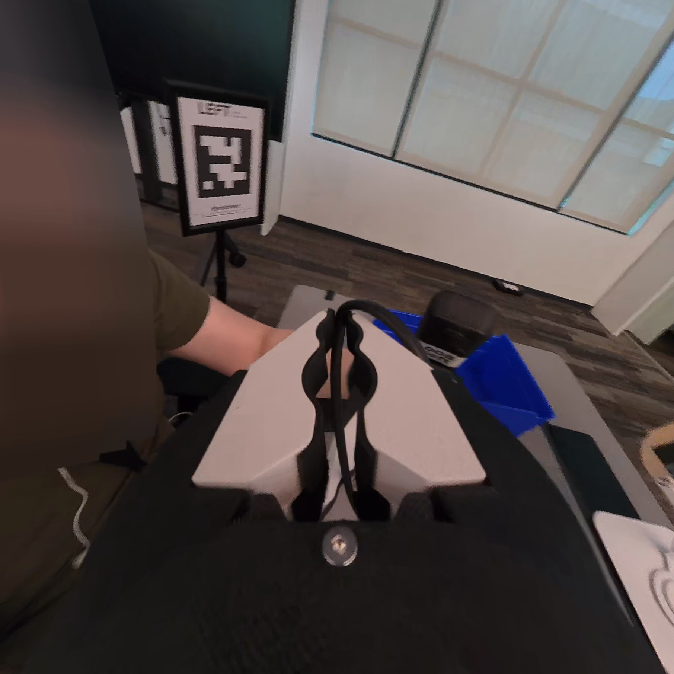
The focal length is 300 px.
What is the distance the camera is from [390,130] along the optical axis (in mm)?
2423

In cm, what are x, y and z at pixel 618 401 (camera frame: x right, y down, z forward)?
(191.8, 43.6, 199.0)

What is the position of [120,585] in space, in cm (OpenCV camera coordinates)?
(-3.5, 4.1, 5.0)

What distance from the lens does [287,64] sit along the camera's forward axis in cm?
107.4

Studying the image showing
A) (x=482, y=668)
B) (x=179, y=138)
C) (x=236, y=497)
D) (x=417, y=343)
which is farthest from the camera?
(x=179, y=138)

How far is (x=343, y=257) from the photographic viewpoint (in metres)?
2.651

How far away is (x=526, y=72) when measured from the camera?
2117 mm

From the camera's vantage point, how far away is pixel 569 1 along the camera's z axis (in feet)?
6.199

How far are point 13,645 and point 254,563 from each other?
0.433m

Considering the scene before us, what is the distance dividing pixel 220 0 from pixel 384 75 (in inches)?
65.59

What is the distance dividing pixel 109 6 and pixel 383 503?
5.573 ft

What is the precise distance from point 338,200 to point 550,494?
116.95 inches

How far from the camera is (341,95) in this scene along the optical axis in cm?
232.5

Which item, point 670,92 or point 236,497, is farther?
point 670,92

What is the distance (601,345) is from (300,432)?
3410mm

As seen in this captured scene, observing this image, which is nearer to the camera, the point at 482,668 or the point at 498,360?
the point at 482,668

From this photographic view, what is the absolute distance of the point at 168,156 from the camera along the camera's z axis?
2503 millimetres

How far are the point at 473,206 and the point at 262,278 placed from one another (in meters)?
1.964

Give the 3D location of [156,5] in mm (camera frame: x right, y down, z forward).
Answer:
(-604, -1109, 1021)

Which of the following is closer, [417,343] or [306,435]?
[306,435]

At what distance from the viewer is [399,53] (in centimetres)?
214.2

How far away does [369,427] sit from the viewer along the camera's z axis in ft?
0.249

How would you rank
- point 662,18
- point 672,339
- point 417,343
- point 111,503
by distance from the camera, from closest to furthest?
point 417,343, point 111,503, point 662,18, point 672,339
